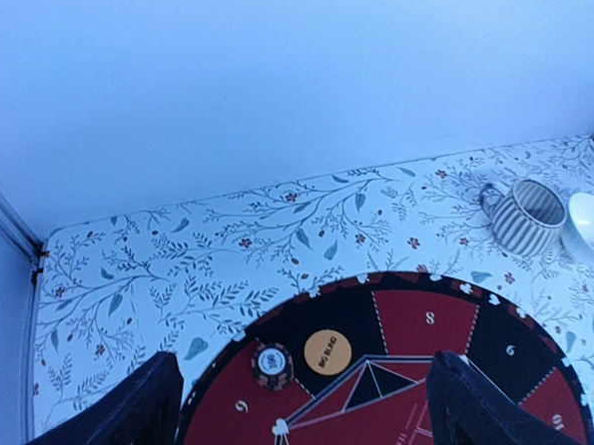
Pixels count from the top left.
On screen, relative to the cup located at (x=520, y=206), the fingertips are lower.
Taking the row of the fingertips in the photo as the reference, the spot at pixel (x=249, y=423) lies below it.
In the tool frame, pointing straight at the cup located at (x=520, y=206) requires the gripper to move down.
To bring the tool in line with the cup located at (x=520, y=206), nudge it right.
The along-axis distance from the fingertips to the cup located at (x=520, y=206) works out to 261 millimetres.
